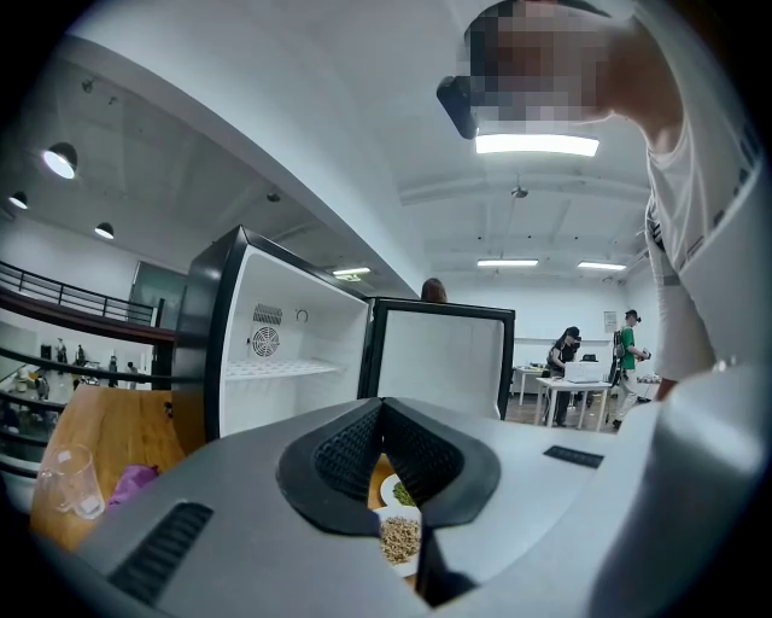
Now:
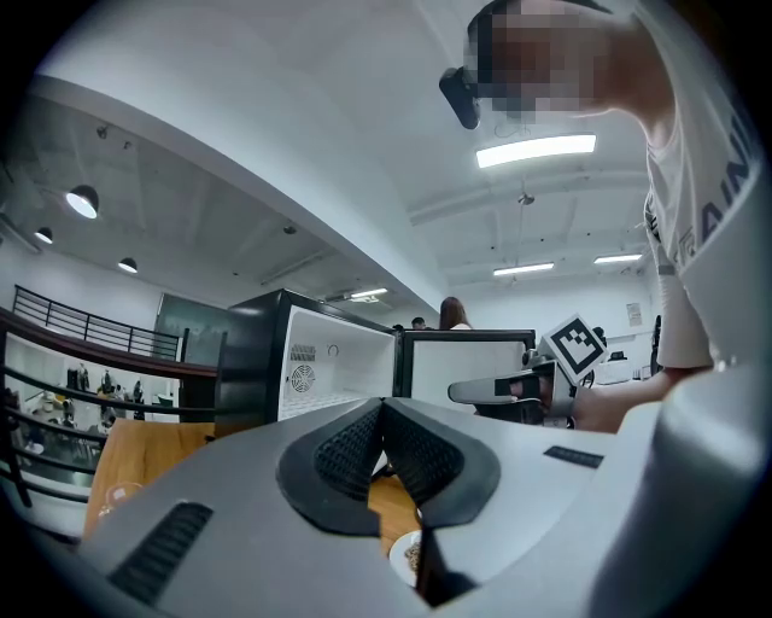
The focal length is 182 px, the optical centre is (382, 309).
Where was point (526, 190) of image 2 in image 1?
[521, 183]
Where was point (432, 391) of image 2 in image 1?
[404, 366]
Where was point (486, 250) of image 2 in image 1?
[473, 240]
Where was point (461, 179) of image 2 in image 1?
[456, 164]
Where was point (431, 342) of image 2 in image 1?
[406, 312]
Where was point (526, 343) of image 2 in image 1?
[505, 322]
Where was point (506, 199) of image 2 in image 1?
[499, 190]
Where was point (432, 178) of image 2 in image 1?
[427, 159]
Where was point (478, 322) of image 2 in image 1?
hidden
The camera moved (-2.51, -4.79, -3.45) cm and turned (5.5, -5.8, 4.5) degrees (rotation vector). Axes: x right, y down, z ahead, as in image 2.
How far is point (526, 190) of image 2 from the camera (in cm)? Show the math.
Same point in image 1: (521, 183)
Lens distortion: too large to triangulate
Depth by eye ~ 203.1 cm
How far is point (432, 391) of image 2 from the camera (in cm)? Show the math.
Same point in image 1: (404, 366)
Lens distortion: small
Corrected for the turn = (404, 366) rotated by (-5.5, 5.8, -4.5) degrees = (430, 384)
Parallax in y = 384 - 391 = -7 px, too small to triangulate
Depth by eye ~ 50.3 cm
